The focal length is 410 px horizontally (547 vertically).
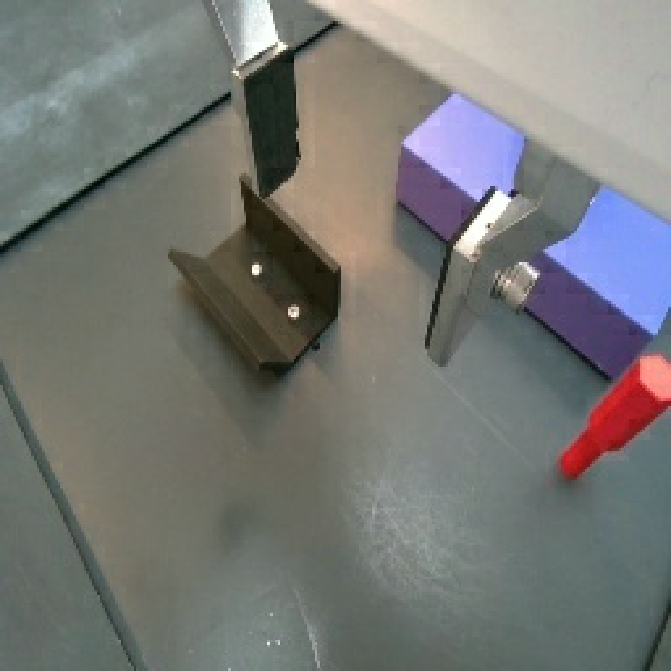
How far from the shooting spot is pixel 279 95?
0.489ft

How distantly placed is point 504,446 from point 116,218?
390 mm

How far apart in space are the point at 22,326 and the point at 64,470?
121 mm

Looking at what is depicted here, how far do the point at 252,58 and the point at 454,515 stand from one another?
0.249 m

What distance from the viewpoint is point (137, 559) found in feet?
0.899

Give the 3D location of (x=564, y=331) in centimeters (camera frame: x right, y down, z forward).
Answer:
(19.7, -0.2, 33.7)

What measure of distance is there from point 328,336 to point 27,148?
327 millimetres

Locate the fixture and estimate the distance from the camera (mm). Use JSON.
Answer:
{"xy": [263, 294], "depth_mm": 361}

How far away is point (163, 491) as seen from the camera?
0.293 m

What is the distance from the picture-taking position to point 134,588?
0.875 feet

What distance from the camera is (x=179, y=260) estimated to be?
33.9 centimetres

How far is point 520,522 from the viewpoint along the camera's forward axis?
0.929ft

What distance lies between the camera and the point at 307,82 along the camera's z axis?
0.507m

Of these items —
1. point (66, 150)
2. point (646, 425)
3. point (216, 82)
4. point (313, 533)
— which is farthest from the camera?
point (216, 82)

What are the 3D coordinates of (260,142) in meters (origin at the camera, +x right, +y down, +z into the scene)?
(-0.025, -0.055, 0.154)

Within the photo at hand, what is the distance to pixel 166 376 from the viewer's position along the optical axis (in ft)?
1.091

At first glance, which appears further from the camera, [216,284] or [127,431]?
[216,284]

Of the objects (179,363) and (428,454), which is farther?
(179,363)
